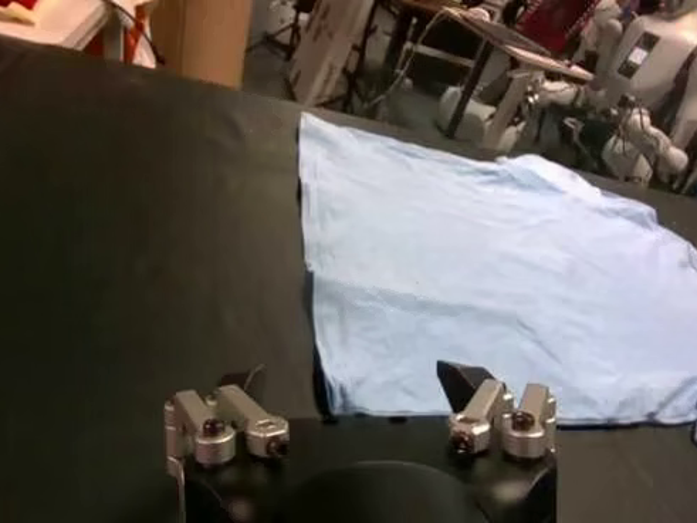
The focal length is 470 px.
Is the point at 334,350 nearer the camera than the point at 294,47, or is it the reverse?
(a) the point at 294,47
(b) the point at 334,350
b
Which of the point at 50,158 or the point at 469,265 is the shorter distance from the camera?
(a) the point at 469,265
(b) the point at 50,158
b
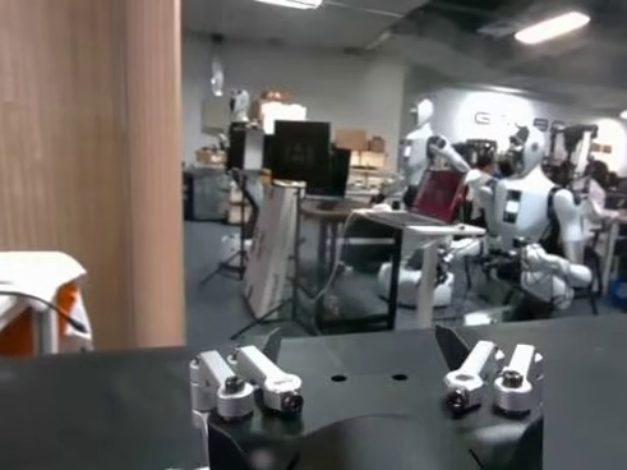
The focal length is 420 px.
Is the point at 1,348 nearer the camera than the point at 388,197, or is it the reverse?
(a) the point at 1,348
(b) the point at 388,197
a
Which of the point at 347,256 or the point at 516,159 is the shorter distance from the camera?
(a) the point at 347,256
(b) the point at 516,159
b
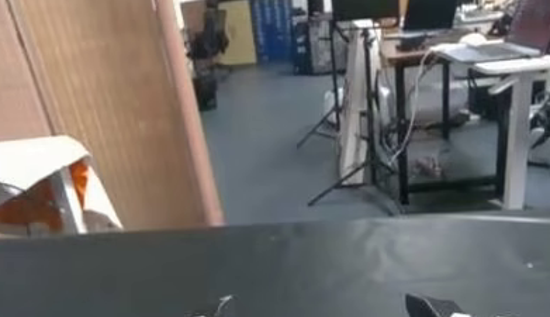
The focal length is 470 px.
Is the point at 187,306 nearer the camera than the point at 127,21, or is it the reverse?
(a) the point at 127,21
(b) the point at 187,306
b
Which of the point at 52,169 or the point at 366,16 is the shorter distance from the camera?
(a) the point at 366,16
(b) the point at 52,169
b
